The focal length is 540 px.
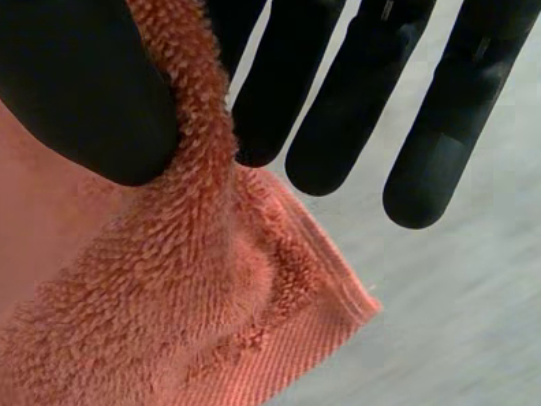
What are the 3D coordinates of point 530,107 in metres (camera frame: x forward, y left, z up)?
(0.586, -0.278, 0.102)

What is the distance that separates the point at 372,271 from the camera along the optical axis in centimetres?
53.7

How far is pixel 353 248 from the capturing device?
0.539 m

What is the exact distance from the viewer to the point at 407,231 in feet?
1.798

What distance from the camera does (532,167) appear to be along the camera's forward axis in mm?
576

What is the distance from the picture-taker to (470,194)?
22.14 inches

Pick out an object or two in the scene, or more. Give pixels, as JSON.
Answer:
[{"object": "orange towel", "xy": [118, 380]}]

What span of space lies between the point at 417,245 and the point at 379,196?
6.2 centimetres

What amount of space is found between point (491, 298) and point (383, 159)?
177mm

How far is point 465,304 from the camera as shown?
544mm

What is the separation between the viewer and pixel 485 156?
0.571 meters

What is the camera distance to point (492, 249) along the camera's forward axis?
0.557m

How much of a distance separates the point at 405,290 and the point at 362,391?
0.349 ft

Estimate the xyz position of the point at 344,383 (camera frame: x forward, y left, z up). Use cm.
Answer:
(51.7, -7.1, -17.3)
